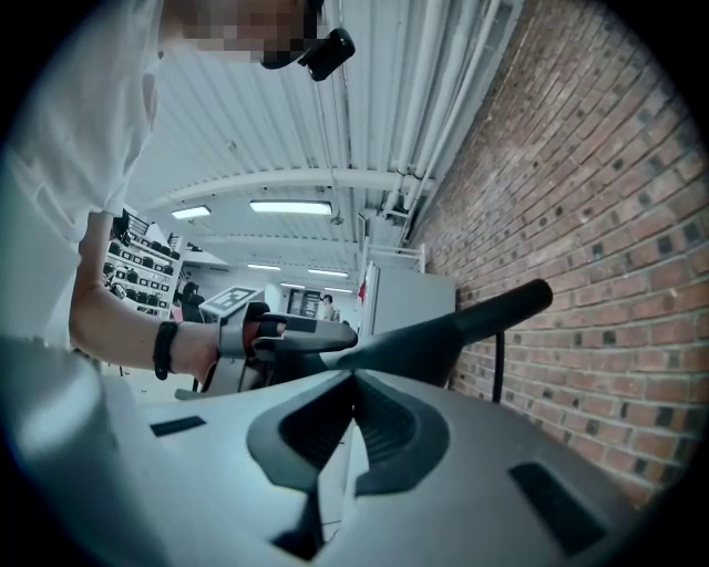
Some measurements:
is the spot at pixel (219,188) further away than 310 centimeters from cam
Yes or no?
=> no
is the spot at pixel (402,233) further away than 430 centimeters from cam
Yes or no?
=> no
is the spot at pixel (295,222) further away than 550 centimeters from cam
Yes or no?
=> no
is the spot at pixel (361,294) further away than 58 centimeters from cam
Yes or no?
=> yes
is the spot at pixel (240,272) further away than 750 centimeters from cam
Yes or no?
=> no
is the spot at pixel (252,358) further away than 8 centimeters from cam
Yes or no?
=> yes
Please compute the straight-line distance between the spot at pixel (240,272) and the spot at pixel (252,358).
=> 542 centimeters
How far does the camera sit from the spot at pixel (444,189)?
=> 133 centimeters
